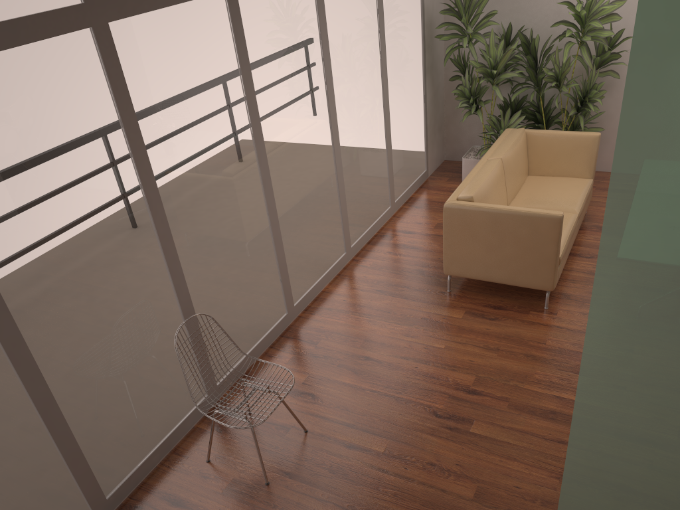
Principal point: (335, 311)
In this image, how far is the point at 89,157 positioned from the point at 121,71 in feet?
1.51

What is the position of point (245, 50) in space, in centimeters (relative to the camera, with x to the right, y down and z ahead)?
(-56, -162, 363)

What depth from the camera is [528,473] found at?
3.28 m

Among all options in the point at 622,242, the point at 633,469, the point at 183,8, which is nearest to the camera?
the point at 622,242

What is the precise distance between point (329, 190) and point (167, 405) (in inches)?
89.3

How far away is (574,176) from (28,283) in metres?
4.76

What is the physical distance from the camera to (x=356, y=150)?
5194mm

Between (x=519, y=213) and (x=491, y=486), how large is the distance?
198 centimetres

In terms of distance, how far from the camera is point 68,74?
103 inches

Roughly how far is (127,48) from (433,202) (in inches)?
159

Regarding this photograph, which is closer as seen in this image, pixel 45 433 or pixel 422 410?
pixel 45 433

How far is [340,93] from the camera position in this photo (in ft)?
15.6

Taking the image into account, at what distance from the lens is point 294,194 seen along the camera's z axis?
444 centimetres

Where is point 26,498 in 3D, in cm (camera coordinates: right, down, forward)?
(-150, 90, 284)

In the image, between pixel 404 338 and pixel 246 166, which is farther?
pixel 404 338

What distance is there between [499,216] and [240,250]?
189 centimetres

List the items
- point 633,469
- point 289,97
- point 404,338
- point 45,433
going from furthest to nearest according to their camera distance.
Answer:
point 404,338, point 289,97, point 45,433, point 633,469

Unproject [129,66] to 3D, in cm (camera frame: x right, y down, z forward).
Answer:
(-102, -122, 290)

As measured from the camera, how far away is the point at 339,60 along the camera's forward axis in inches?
183

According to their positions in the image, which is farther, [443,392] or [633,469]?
[443,392]

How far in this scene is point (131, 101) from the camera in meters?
2.94

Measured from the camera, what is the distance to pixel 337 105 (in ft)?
15.6

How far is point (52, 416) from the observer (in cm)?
288
